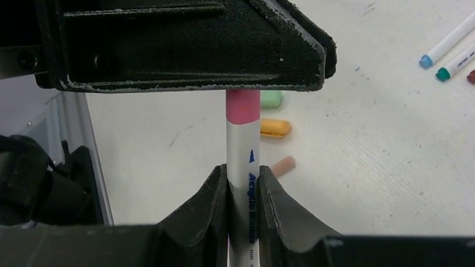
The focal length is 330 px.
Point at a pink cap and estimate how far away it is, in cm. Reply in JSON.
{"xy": [242, 103], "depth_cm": 10.8}
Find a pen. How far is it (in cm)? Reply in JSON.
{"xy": [438, 52], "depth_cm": 31.5}
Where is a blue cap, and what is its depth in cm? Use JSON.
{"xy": [425, 62], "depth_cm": 31.8}
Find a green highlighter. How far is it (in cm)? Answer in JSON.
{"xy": [271, 97], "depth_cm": 37.4}
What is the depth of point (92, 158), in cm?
48.7
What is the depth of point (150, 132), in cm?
46.4
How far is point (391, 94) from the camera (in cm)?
32.5
